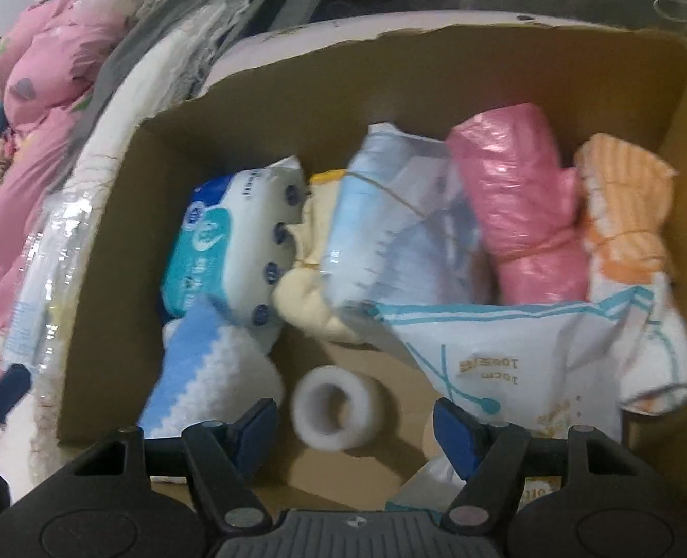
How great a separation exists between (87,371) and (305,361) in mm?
138

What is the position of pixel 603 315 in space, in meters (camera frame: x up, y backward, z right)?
(-0.010, -0.107, 0.087)

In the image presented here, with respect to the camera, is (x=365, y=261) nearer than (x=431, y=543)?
No

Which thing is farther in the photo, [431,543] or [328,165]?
[328,165]

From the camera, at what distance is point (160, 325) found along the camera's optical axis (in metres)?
0.239

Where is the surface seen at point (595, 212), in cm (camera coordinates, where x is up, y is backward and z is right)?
(3.0, -13.2, 10.2)

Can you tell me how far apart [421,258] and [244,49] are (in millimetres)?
397

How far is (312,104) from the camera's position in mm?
184

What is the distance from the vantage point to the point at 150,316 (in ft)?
0.761

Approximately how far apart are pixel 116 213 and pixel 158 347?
94mm

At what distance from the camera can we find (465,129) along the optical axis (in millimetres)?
139

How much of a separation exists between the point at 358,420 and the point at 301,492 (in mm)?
70

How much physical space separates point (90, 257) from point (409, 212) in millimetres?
181

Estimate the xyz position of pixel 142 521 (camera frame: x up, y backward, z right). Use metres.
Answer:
(-0.039, -0.048, -0.034)

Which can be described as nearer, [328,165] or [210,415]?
[210,415]

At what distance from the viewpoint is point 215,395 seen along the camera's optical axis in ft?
0.564

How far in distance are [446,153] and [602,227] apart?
0.082 meters

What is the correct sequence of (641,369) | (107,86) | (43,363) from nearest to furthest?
1. (641,369)
2. (43,363)
3. (107,86)

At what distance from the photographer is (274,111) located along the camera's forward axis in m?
0.194

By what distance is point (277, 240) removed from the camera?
0.224m

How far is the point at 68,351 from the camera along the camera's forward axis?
180 millimetres

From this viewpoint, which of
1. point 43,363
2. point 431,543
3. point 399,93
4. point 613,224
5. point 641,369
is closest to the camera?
point 431,543

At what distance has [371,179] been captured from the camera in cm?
16.7
